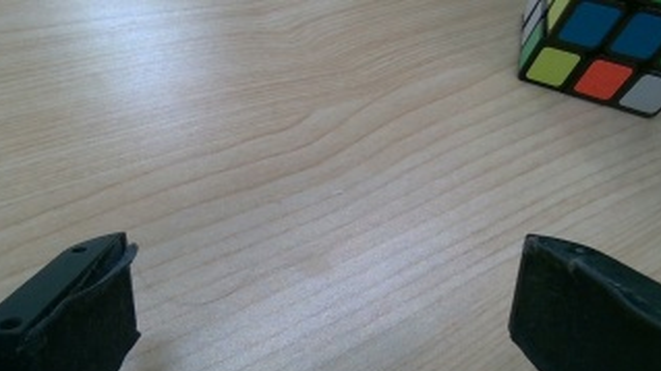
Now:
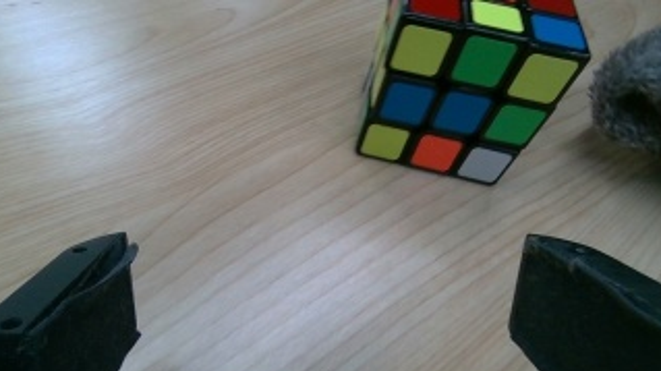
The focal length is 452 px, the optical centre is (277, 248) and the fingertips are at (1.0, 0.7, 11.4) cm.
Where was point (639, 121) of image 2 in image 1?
out of view
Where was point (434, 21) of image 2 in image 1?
out of view
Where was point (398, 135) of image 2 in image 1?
[568, 60]
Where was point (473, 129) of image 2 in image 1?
[650, 54]
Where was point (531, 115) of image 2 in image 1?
out of view
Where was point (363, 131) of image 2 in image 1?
[533, 55]
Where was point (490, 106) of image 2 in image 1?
out of view
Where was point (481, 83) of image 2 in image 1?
out of view
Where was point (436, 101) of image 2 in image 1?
[621, 22]
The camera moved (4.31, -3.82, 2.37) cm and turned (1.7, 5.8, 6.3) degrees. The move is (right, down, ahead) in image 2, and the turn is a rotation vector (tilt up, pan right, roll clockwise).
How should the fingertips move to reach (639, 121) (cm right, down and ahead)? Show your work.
In image 1: out of view, so can't triangulate
Depth ≈ 16.1 cm
Right of the camera ≈ 13.1 cm
Down from the camera ≈ -4.6 cm
Offset = (right, down, depth) - fingertips = (13.1, -4.6, 16.1) - (1.0, 0.7, 11.4) = (12.1, -5.3, 4.7) cm
Would the fingertips close on that exact spot? no
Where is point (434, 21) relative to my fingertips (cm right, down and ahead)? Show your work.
In image 1: out of view, so can't triangulate
Depth ≈ 12.8 cm
Right of the camera = (x - centre x) × depth / focal length = (434 - 277) × 12.8 / 452 = 4.4 cm
Down from the camera = (y - centre y) × depth / focal length = (21 - 248) × 12.8 / 452 = -6.4 cm
Offset = (right, down, depth) - fingertips = (4.4, -6.4, 12.8) - (1.0, 0.7, 11.4) = (3.4, -7.1, 1.4) cm
Would the fingertips close on that exact spot? no
